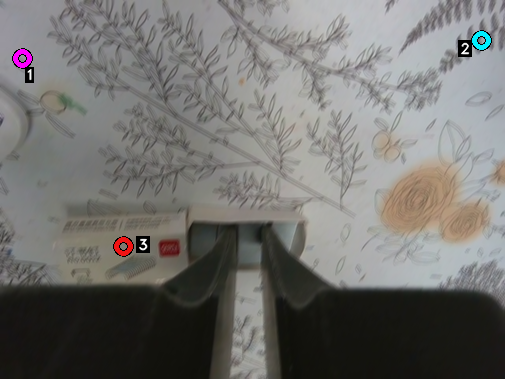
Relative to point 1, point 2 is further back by 24 millimetres.
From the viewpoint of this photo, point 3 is 133 millimetres away.
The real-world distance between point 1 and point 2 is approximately 180 millimetres.
